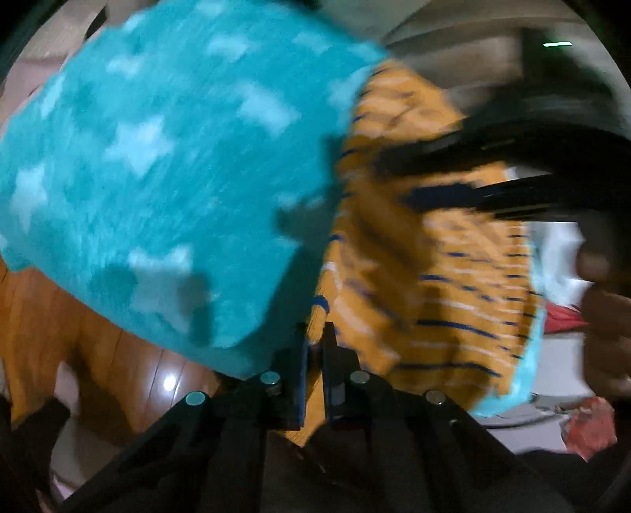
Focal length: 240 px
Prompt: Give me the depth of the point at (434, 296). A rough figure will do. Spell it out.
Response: seventeen centimetres

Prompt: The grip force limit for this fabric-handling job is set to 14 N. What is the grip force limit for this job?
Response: The grip force limit is 14 N.

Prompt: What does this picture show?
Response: A black gripper is at the edge of a striped orange-yellow cloth lying beside a fluffy turquoise fabric with pale stars.

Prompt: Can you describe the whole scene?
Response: A fluffy turquoise fabric with pale stars fills much of the view, next to an orange-yellow cloth with dark blue and white stripes. Black gripper jaws reach in from the bottom, and a blurry dark device with a hand beside it is on the right. A shiny brown wooden floor and part of someone's foot show at the lower left.

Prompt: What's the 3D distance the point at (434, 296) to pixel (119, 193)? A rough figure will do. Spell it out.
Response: twenty-four centimetres

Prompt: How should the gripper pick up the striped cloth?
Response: Pinch a fold or edge of the cloth gently and lift it slowly so it doesn't snag.

